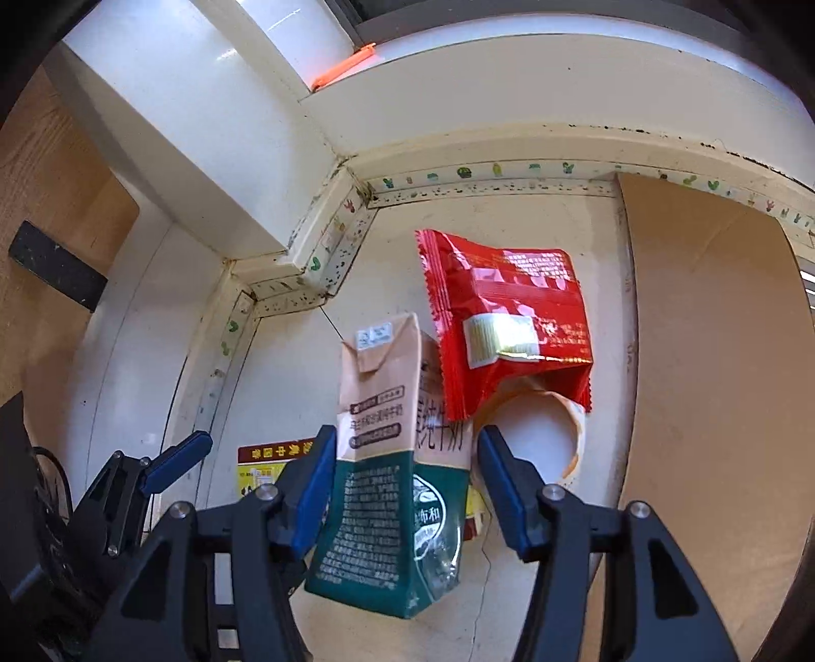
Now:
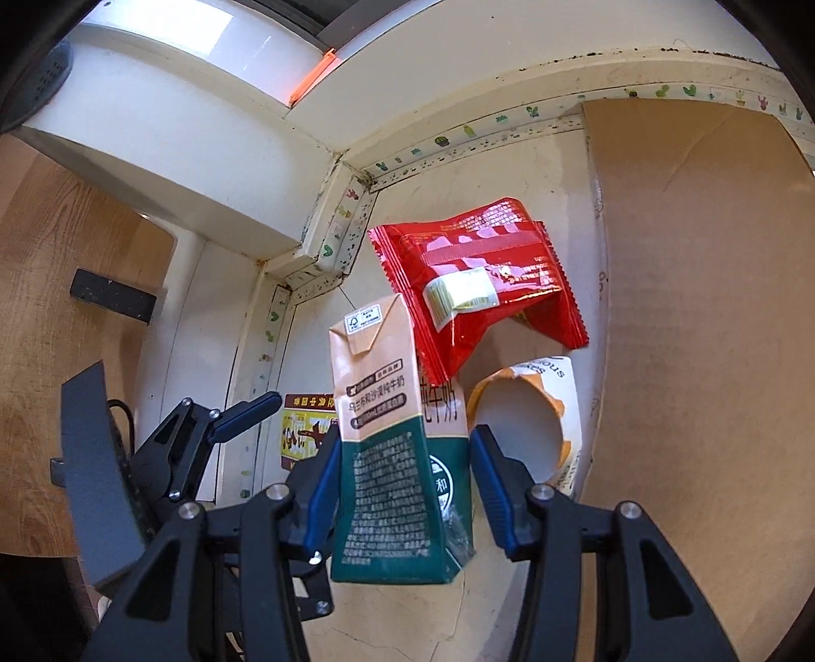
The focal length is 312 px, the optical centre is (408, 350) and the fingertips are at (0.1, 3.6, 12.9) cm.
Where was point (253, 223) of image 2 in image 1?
[240, 213]
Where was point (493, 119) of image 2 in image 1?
[526, 165]
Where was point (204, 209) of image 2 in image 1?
[187, 183]
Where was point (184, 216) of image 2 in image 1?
[159, 186]
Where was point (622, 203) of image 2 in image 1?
[652, 280]
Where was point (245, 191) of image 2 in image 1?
[242, 172]
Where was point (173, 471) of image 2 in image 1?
[110, 528]
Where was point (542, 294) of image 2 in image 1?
[580, 362]
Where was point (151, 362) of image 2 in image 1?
[88, 360]
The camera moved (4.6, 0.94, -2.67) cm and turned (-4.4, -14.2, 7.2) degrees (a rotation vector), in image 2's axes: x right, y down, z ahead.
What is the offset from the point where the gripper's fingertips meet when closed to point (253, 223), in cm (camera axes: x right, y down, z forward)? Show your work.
In image 1: (240, 213)
Lens distortion: large, but it has little effect on this depth
Without the rotation = (240, 213) rotated by (4.4, 14.2, -7.2) degrees = (310, 215)
Parallax in x = 310 − 253 = 57 px
Pixels from centre = 310 − 408 = -98 px
Depth = (focal length × move right − pixels from centre × move ahead) / parallax = (312 × 4.6 − (-98) × (-2.67)) / 57 = (1435.2 − 261.66) / 57 = 1173.54 / 57 = 20.6 cm
Right of the camera ≈ -12.0 cm
Down from the camera ≈ -9.8 cm
From the fingertips = (right, down, depth) − fingertips = (-12.0, -9.8, 20.6) − (0.1, 3.6, 12.9) = (-12.1, -13.4, 7.7) cm
Would closing now pinch that exact spot? no
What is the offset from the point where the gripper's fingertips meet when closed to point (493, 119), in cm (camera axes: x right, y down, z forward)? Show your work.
In image 1: (526, 165)
Lens distortion: large, but it has little effect on this depth
Without the rotation = (526, 165) rotated by (4.4, 14.2, -7.2) degrees = (604, 81)
Parallax in x = 604 − 493 = 111 px
Pixels from centre = 604 − 408 = 196 px
Depth = (focal length × move right − pixels from centre × move ahead) / parallax = (312 × 4.6 − 196 × (-2.67)) / 111 = (1435.2 − (-523.32)) / 111 = 1958.52 / 111 = 17.6 cm
Right of the camera ≈ 6.2 cm
Down from the camera ≈ -16.9 cm
From the fingertips = (right, down, depth) − fingertips = (6.2, -16.9, 17.6) − (0.1, 3.6, 12.9) = (6.1, -20.5, 4.7) cm
Would closing now pinch that exact spot? no
